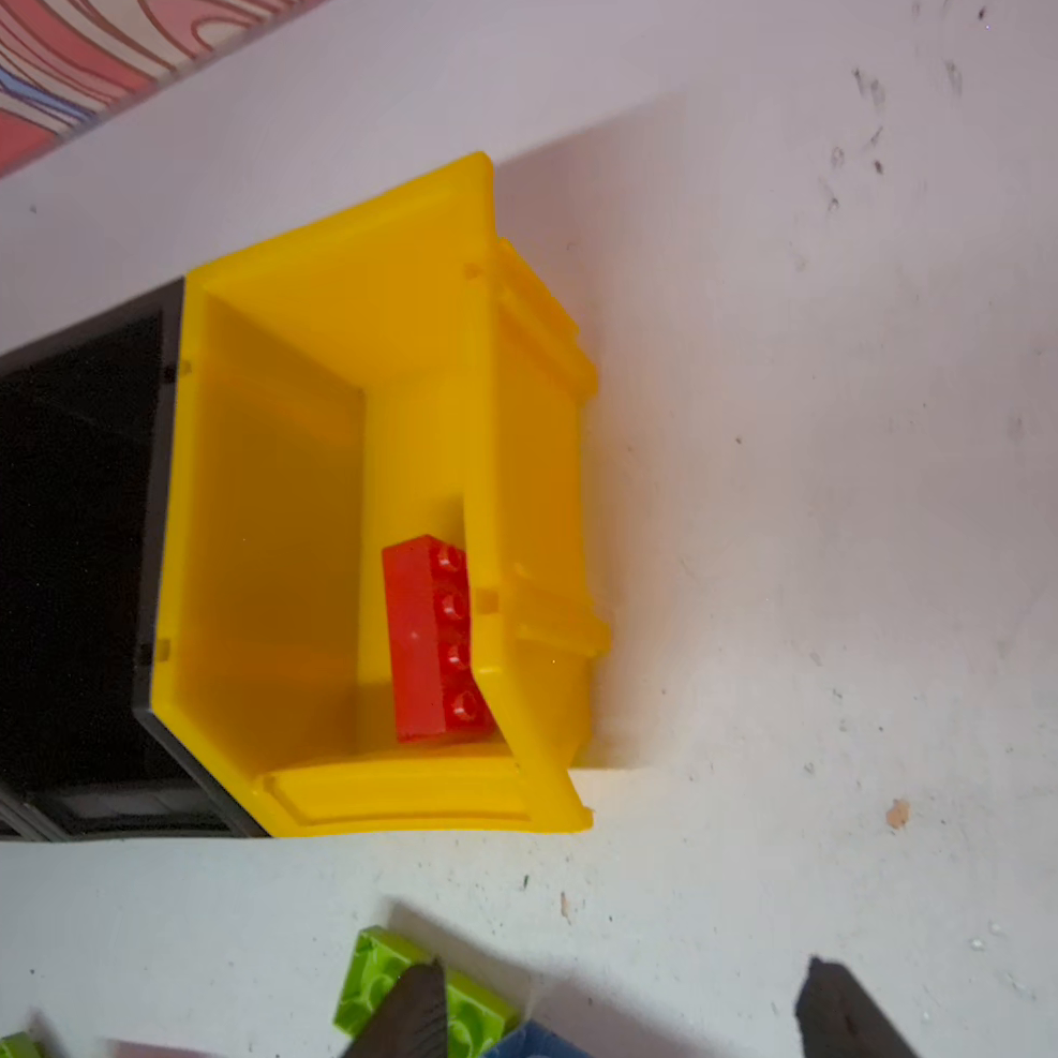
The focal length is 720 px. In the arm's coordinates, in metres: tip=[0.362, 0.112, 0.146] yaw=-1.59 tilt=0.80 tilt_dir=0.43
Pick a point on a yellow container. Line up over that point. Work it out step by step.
Yellow container: at (293, 511)
Going straight down, the gripper lands at: (786, 877)
Gap right in the picture ≈ -0.164 m
Gap up in the picture ≈ 0.116 m
Picture right, in the arm's axes = (cos(yaw), sin(yaw)) = (cos(-1.59), sin(-1.59)) = (-0.019, -1.000)
Picture up, in the arm's axes = (-sin(yaw), cos(yaw)) = (1.000, -0.019)
Move = gap right · picture right + gap up · picture up = -0.164 · (-0.019, -1.000) + 0.116 · (1.000, -0.019) = (0.119, 0.162) m
Goal = tip + move = (0.362, 0.112) + (0.119, 0.162) = (0.481, 0.274) m
Length of the move = √(0.119² + 0.162²) = 0.201 m
Lined up to begin with (within 0.02 m)? 0.201 ≥ 0.02, so no
